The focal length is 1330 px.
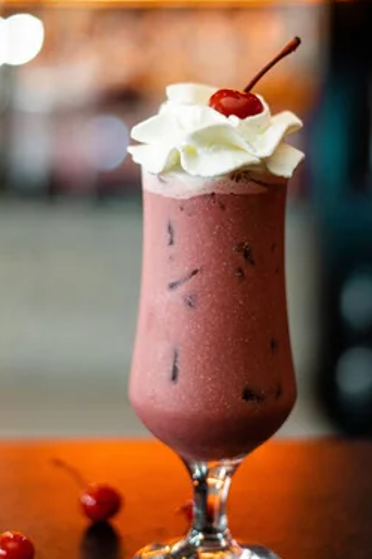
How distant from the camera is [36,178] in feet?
9.15

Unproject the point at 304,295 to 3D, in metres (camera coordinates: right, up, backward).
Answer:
(0.25, -0.03, -2.79)

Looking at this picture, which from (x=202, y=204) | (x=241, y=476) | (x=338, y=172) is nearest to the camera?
(x=202, y=204)

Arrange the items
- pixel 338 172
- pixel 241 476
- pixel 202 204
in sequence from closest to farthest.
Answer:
pixel 202 204
pixel 241 476
pixel 338 172

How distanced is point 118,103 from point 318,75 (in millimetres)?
427

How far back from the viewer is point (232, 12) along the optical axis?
283 cm

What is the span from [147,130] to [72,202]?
187 centimetres

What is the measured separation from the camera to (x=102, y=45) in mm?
2827

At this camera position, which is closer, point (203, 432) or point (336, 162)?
point (203, 432)

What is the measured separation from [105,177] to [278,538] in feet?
6.27

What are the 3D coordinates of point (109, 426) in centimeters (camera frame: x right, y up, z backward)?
(-15, -30, -270)

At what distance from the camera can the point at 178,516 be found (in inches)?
39.8

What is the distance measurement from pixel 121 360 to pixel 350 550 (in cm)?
194

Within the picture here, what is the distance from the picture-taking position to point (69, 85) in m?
2.80

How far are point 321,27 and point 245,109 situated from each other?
6.04 feet

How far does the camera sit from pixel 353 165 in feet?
9.06

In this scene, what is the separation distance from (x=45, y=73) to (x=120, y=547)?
1971 millimetres

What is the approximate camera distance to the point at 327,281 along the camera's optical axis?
2736 millimetres

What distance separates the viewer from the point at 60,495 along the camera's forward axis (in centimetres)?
107

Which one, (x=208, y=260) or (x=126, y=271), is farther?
(x=126, y=271)

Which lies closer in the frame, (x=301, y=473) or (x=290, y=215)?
(x=301, y=473)

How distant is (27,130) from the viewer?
2793mm

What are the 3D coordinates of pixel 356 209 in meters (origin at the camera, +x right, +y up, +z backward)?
(0.35, 0.14, -2.72)
